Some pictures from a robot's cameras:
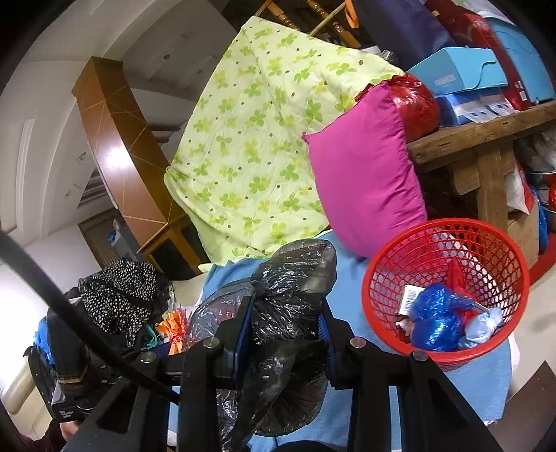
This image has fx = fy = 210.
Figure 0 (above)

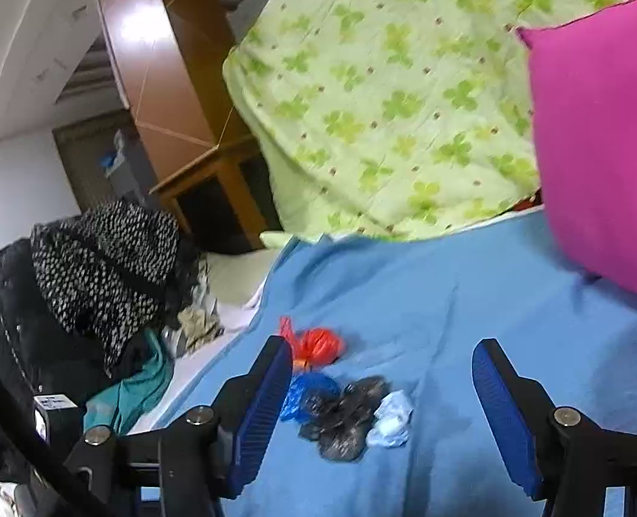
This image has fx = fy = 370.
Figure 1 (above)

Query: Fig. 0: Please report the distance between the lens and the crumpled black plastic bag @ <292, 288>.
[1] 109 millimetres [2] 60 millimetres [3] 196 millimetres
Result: [1]
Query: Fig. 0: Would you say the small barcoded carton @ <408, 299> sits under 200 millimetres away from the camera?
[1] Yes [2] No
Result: [2]
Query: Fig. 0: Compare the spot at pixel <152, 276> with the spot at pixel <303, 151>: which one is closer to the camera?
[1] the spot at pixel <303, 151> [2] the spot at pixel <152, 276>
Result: [1]
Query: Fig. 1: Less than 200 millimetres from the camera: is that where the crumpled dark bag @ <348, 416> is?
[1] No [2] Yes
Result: [1]
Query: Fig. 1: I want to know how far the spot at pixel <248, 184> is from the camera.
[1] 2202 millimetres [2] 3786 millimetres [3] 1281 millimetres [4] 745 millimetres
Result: [3]
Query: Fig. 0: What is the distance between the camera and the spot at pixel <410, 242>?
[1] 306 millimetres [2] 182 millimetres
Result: [1]
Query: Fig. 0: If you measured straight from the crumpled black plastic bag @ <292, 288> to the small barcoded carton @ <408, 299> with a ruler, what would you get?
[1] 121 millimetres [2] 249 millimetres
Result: [2]
